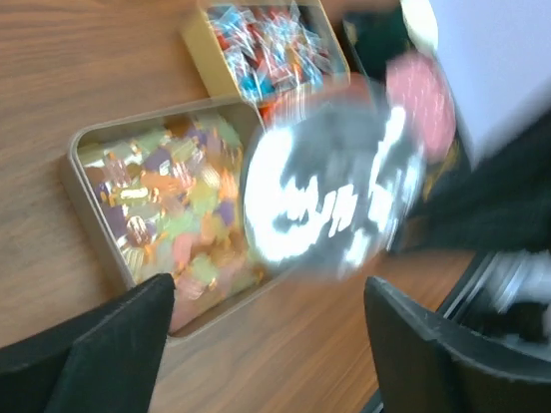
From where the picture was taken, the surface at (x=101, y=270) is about 338 mm away.
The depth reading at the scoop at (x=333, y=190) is 172 mm.
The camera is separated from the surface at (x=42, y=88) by 345 mm.
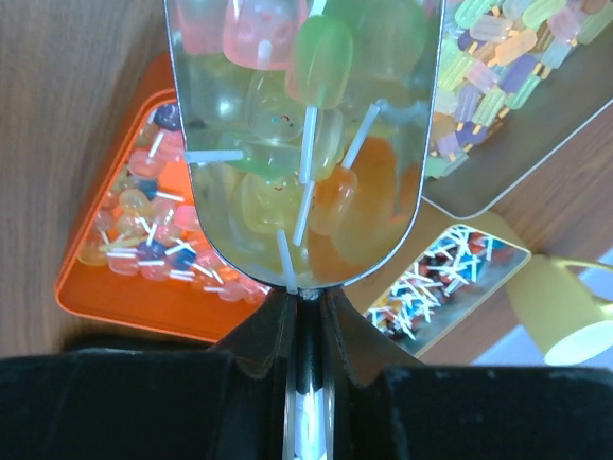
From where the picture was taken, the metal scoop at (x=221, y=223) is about 106 mm away.
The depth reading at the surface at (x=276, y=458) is 65 mm.
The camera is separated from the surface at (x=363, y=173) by 104 mm.
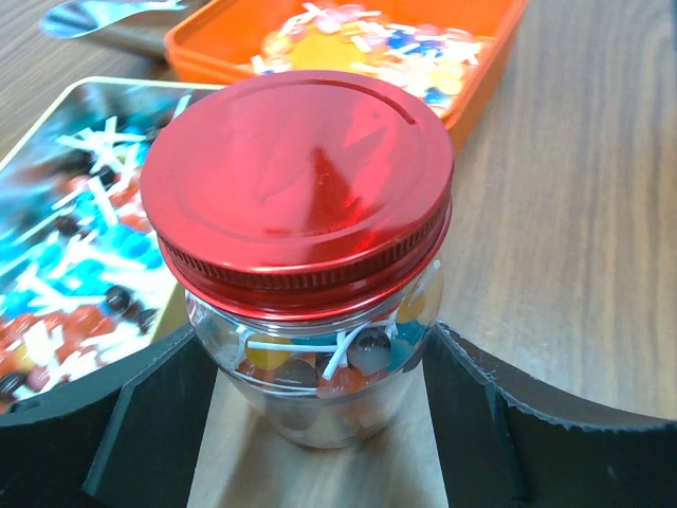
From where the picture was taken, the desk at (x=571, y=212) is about 241 mm away.
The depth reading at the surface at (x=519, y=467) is 70 mm.
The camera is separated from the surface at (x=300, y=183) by 75 mm.
